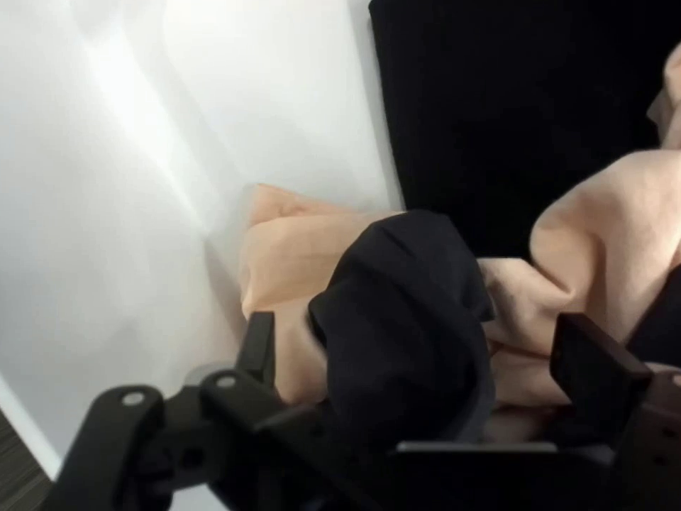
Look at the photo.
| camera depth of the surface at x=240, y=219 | 27.8 centimetres |
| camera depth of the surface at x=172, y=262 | 25.4 centimetres |
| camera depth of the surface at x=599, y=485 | 7.9 centimetres |
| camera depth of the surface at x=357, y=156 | 26.1 centimetres |
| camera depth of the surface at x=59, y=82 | 24.5 centimetres |
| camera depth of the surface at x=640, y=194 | 16.4 centimetres |
